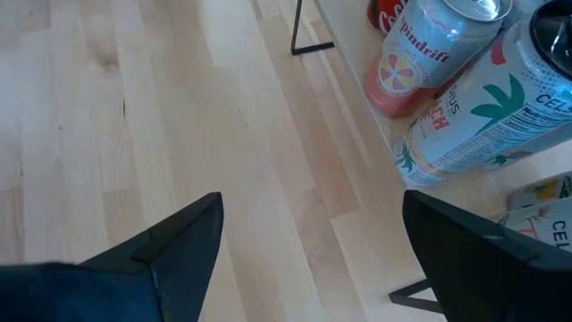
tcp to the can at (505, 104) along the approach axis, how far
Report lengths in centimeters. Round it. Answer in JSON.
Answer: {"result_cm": 6}
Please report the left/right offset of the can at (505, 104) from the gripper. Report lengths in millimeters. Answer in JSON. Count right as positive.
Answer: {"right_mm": 106}
